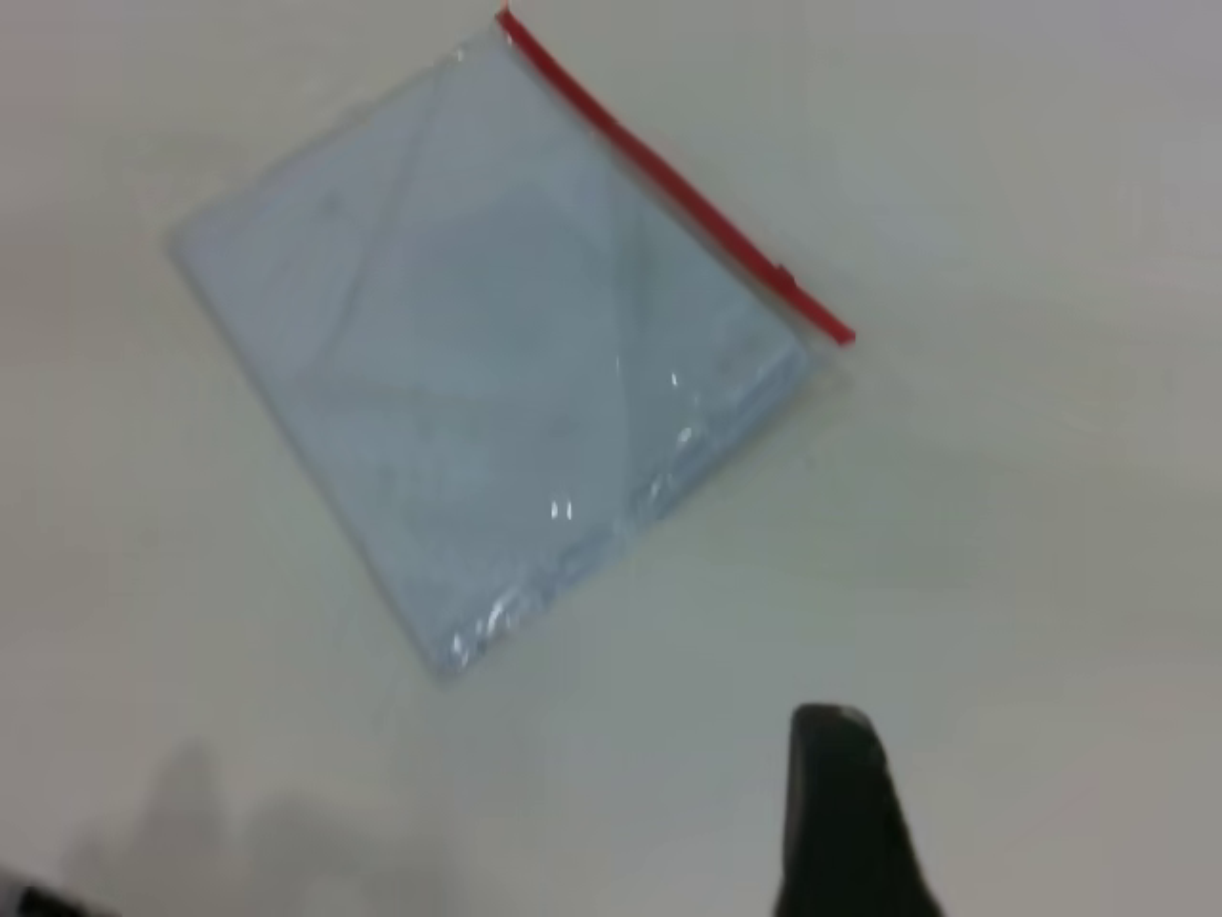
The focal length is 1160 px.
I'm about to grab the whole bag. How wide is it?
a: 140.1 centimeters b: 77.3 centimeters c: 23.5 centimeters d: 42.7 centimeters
c
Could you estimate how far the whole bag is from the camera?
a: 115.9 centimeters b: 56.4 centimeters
b
